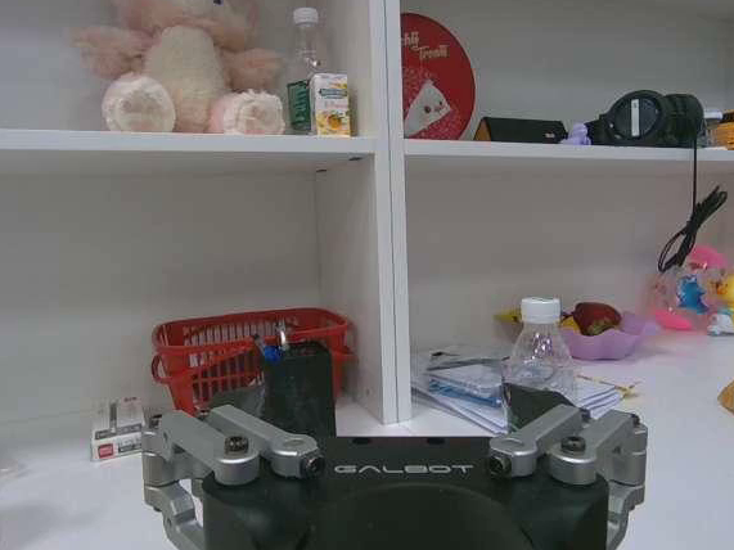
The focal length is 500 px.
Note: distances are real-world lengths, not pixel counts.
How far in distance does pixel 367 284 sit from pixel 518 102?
53.3 centimetres

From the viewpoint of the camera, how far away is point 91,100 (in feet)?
2.186

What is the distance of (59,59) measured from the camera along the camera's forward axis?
0.648 meters

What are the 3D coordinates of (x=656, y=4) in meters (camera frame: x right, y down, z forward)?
(0.591, -0.554, 1.027)

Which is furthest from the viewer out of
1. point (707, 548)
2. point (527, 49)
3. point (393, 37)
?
point (527, 49)

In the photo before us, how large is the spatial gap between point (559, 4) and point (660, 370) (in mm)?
691

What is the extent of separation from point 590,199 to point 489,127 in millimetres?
345

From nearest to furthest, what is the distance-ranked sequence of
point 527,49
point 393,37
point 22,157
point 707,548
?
point 707,548 → point 22,157 → point 393,37 → point 527,49

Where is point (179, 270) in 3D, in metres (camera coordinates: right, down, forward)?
(-0.273, -0.006, 0.728)

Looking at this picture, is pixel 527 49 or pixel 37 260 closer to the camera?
pixel 37 260

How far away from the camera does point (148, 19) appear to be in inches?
24.01

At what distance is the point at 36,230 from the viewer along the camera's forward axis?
2.147 ft

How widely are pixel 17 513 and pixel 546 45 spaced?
1052 mm

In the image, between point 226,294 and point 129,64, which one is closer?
point 129,64

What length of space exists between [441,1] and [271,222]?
0.479 metres

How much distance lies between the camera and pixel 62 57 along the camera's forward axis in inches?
25.55

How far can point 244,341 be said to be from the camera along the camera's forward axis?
587 mm

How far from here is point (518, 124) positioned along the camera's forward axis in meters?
0.836

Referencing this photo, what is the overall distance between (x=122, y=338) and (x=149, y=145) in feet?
1.109

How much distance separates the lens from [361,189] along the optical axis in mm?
622

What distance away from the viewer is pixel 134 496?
46.9 cm

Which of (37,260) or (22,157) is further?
(37,260)

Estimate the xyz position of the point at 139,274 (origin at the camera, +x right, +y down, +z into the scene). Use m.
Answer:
(-0.323, -0.001, 0.708)
